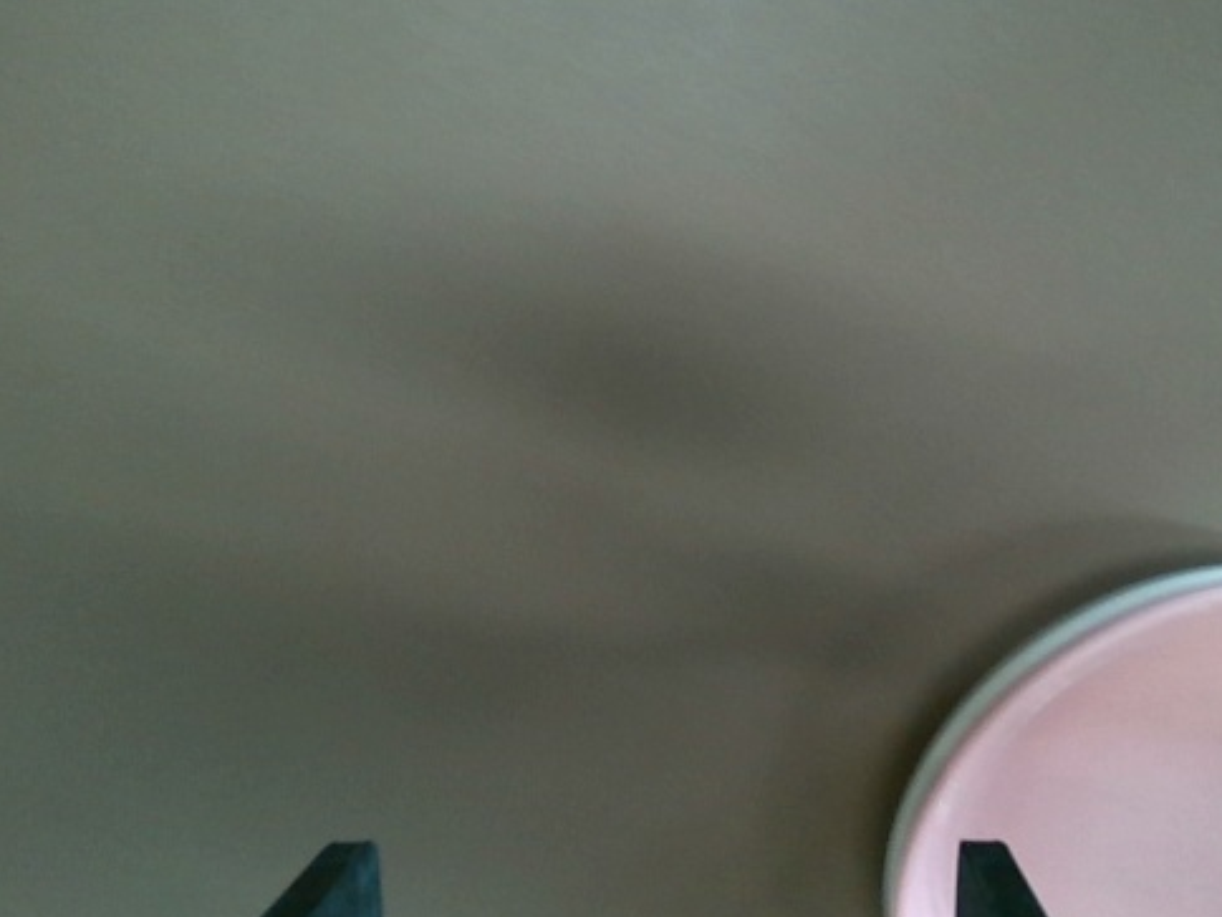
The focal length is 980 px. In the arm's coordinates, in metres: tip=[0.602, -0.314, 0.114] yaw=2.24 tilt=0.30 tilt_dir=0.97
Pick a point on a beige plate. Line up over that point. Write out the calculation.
Beige plate: pixel (1028, 668)
Where the gripper would land: (655, 562)
Gap right in the image: about 0.104 m
Gap up in the image: about -0.031 m
Image right, in the arm's axes = (cos(yaw), sin(yaw)) = (cos(2.24), sin(2.24)) = (-0.620, 0.784)
Image up, in the arm's axes = (-sin(yaw), cos(yaw)) = (-0.784, -0.620)
Move = gap right * image right + gap up * image up = 0.104 * (-0.620, 0.784) + (-0.031) * (-0.784, -0.620) = (-0.040, 0.101) m
New position = tip + move = (0.602, -0.314) + (-0.040, 0.101) = (0.562, -0.213) m
Length of the move = sqrt((-0.040)^2 + 0.101^2) = 0.109 m
Lined up already (within 0.02 m)? 0.109 >= 0.02, so no
